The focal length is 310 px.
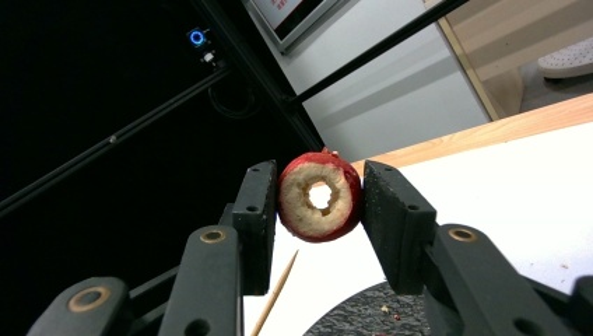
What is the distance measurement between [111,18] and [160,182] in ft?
2.209

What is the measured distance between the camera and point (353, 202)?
0.090 m

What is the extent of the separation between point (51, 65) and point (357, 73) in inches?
49.42

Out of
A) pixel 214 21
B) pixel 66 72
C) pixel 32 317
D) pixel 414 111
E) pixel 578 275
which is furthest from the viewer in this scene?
pixel 414 111

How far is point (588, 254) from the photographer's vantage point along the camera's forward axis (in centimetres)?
18.1

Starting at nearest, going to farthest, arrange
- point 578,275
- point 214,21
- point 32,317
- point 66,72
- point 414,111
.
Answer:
point 578,275, point 32,317, point 66,72, point 214,21, point 414,111

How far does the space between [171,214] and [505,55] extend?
1487 mm

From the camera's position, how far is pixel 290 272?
380 mm

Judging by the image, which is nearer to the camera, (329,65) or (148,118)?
(148,118)

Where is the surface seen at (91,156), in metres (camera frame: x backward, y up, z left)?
(-1.056, 0.041, 0.714)

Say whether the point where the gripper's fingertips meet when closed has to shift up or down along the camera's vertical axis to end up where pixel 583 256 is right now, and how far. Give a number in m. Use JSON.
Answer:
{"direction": "down", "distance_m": 0.047}

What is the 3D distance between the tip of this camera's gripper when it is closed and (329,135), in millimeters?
1728

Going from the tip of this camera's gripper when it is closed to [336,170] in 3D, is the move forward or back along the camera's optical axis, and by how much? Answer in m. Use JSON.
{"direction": "back", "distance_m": 0.024}

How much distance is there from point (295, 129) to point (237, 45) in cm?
46.9

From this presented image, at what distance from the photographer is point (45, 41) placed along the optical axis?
1.053 meters

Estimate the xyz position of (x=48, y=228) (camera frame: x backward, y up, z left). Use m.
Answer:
(-0.990, -0.201, 0.813)

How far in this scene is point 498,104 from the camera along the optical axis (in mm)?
1327

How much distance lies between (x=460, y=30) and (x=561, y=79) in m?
0.627

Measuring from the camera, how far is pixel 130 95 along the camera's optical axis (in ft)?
3.924

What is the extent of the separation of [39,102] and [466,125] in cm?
167.0

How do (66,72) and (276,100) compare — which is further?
(276,100)

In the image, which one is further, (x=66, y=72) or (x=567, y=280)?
(x=66, y=72)

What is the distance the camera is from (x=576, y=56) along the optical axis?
128.0cm

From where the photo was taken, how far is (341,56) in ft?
4.841

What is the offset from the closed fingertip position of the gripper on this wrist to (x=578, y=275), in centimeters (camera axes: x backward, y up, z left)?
(-6.2, -5.5, -15.4)

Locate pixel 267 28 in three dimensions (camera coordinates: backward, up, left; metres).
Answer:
(-1.587, 0.728, 0.146)

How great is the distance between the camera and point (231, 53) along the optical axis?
1.383m
